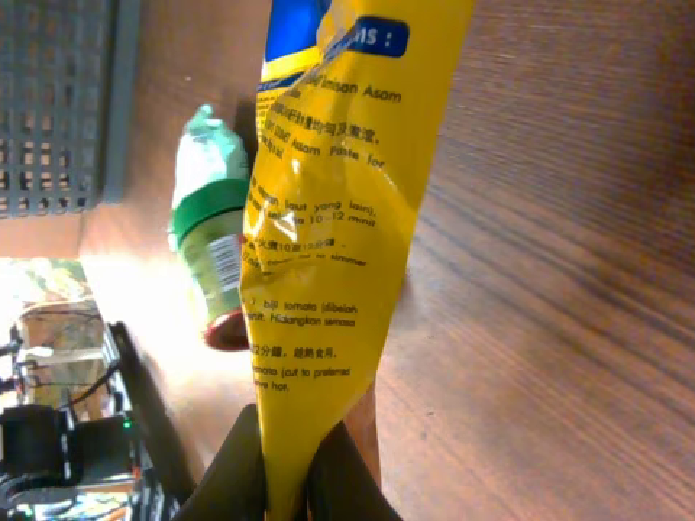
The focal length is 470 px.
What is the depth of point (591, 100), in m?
0.150
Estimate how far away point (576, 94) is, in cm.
15.4
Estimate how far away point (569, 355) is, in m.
0.156
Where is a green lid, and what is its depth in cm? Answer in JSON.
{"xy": [200, 204], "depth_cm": 27.8}
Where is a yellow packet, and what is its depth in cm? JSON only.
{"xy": [361, 52], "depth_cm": 7.0}
